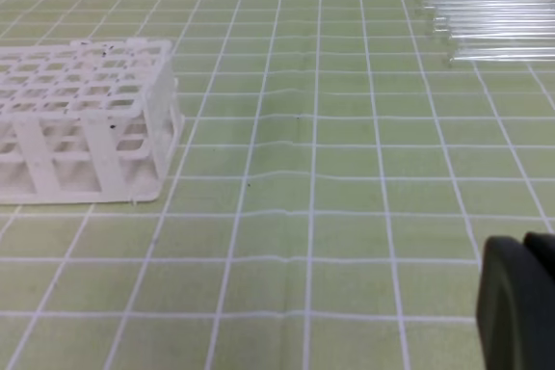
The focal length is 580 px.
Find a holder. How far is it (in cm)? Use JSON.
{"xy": [82, 116], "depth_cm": 34.3}
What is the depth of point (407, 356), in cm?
28.7
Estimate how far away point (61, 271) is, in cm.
33.8
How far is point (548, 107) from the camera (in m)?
0.485
